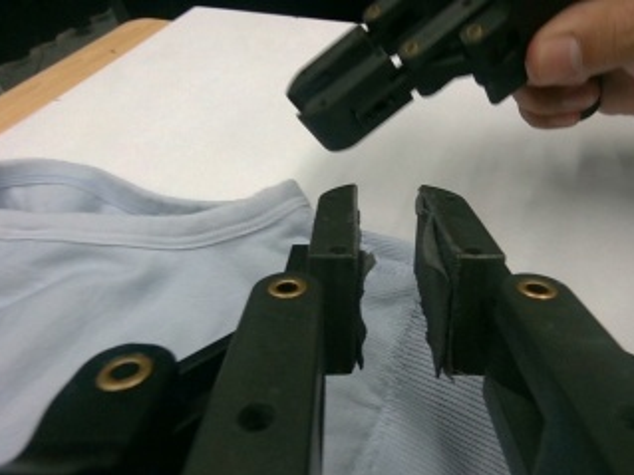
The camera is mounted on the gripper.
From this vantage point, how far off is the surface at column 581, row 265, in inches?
8.0

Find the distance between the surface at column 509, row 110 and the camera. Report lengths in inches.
11.7

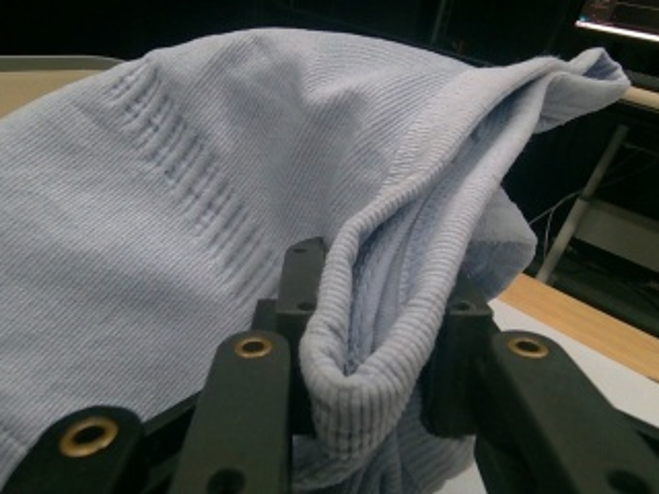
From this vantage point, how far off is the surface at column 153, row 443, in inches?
2.5

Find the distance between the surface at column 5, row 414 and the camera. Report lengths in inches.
3.5

